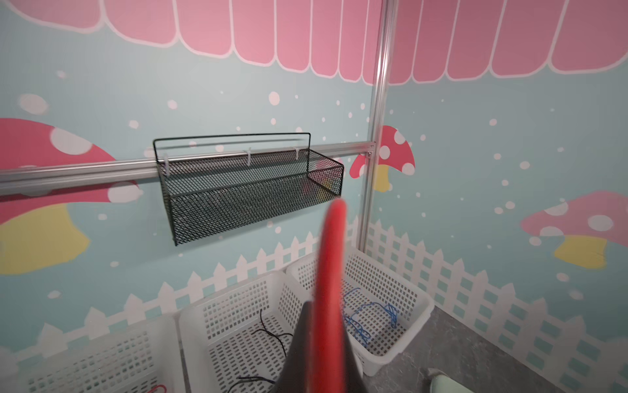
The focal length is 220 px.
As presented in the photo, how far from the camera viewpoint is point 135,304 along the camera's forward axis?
484 mm

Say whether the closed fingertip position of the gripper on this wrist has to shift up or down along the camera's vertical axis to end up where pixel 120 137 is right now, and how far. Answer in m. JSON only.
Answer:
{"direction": "up", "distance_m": 0.140}

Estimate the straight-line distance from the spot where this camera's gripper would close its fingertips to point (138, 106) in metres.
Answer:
0.503

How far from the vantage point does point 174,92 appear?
44.1cm

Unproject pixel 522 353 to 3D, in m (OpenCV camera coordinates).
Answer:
(0.536, 0.404, 0.578)

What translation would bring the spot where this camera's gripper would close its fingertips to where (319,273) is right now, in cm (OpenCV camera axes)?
(0.1, -1.4, 0.8)

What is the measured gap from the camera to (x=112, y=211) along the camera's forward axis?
42.2cm

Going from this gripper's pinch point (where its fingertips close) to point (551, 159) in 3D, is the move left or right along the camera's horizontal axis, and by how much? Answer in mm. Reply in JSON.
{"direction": "right", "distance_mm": 514}

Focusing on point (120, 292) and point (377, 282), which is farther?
point (377, 282)

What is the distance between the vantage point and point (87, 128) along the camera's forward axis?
0.377 metres

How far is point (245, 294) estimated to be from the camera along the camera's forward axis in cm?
58.5

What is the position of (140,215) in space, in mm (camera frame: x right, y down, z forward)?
(-367, 51, 453)

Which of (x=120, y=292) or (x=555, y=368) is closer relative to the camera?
(x=120, y=292)

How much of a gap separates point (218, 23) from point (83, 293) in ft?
1.872

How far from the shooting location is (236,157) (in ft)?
1.661

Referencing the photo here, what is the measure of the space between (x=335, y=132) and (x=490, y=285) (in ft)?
2.001

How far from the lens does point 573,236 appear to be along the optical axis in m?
0.476

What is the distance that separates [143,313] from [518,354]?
944 millimetres

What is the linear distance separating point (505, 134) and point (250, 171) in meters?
0.631

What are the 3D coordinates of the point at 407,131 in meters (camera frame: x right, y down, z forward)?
(0.297, -0.178, 0.732)

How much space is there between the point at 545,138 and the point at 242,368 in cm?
82.4

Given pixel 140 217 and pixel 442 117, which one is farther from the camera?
pixel 442 117

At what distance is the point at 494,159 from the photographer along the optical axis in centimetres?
56.1

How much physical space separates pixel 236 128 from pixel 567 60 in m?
0.717

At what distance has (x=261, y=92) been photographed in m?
0.549
